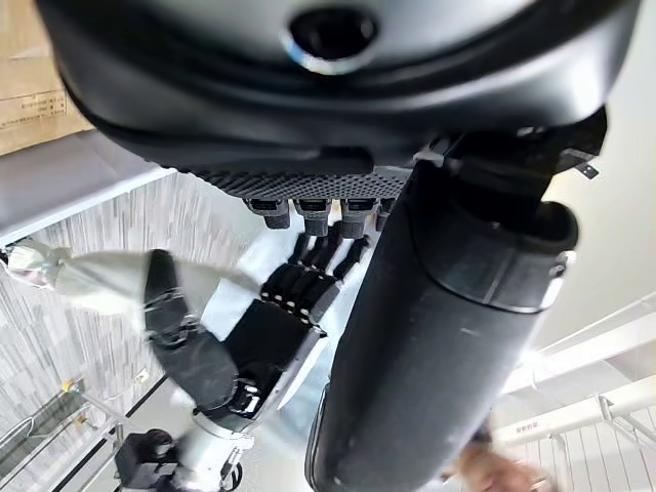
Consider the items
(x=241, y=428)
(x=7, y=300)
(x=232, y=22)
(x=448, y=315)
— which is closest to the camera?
(x=232, y=22)

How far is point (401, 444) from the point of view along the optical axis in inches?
3.79

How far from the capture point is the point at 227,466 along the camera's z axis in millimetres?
264

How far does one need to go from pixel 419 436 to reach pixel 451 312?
4.7 centimetres

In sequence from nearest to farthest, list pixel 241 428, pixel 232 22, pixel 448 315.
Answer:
pixel 232 22 < pixel 448 315 < pixel 241 428

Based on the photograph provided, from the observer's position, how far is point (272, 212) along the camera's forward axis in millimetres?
160

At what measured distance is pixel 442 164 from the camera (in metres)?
0.066

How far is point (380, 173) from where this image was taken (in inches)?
3.21

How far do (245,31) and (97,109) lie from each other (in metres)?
0.033

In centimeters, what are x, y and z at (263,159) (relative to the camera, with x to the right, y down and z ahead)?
(-1.7, -2.1, 6.5)

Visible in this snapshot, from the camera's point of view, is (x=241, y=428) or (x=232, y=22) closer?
(x=232, y=22)

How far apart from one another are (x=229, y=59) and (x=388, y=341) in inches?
2.67

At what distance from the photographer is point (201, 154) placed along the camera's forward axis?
6.4 centimetres

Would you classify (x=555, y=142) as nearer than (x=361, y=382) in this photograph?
Yes

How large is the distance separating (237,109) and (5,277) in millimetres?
1201

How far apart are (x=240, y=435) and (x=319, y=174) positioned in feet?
0.779

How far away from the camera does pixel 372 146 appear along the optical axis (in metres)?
0.063

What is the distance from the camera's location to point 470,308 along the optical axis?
69 millimetres

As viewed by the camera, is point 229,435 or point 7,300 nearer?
point 229,435

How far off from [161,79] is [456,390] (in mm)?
93

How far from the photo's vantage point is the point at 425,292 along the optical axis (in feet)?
0.232

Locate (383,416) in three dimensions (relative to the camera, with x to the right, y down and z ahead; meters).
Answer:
(0.012, 0.046, 0.091)

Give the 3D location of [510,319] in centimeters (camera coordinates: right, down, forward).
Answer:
(3.8, 1.4, 7.1)
